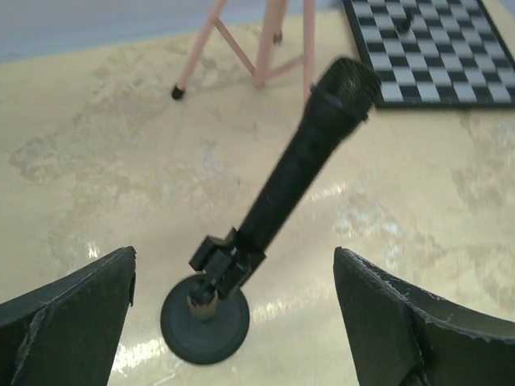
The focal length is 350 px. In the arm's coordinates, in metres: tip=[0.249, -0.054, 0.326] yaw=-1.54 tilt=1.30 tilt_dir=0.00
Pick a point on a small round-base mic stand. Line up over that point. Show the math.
Small round-base mic stand: pixel (204, 320)
Spot straight below the gripper: (221, 325)
Gap right in the picture: about -0.020 m
Gap up in the picture: about 0.006 m
Picture right, in the arm's axes = (cos(yaw), sin(yaw)) = (cos(-1.54), sin(-1.54)) = (0.031, -1.000)
Picture up, in the arm's axes = (-sin(yaw), cos(yaw)) = (1.000, 0.031)
Move = gap right * picture right + gap up * picture up = -0.020 * (0.031, -1.000) + 0.006 * (1.000, 0.031) = (0.005, 0.020) m
New position = tip + move = (0.249, -0.054) + (0.005, 0.020) = (0.254, -0.034) m
Length of the move = sqrt(0.005^2 + 0.020^2) = 0.021 m
Lined up before moving (within 0.02 m)? 0.021 >= 0.02, so no
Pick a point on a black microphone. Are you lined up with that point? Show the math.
Black microphone: pixel (307, 157)
Spot straight below the gripper: (221, 325)
Gap right in the picture: about 0.059 m
Gap up in the picture: about 0.099 m
Picture right, in the arm's axes = (cos(yaw), sin(yaw)) = (cos(-1.54), sin(-1.54)) = (0.031, -1.000)
Picture up, in the arm's axes = (-sin(yaw), cos(yaw)) = (1.000, 0.031)
Move = gap right * picture right + gap up * picture up = 0.059 * (0.031, -1.000) + 0.099 * (1.000, 0.031) = (0.101, -0.056) m
New position = tip + move = (0.249, -0.054) + (0.101, -0.056) = (0.350, -0.110) m
Length of the move = sqrt(0.101^2 + (-0.056)^2) = 0.115 m
Lined up (within 0.02 m)? 0.115 >= 0.02, so no
